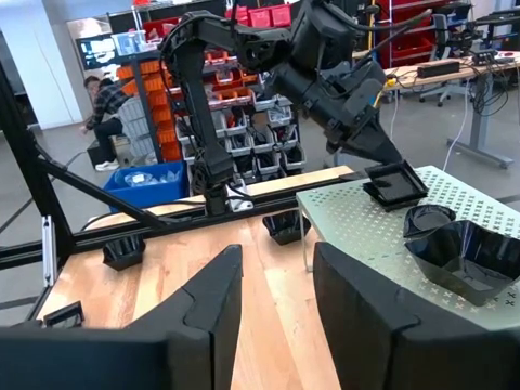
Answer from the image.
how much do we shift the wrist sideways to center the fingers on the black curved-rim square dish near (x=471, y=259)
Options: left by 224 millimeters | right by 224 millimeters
right by 224 millimeters
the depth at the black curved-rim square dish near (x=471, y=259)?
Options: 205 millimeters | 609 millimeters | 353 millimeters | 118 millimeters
353 millimeters
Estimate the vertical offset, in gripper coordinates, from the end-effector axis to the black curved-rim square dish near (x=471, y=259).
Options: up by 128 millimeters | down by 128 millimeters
down by 128 millimeters
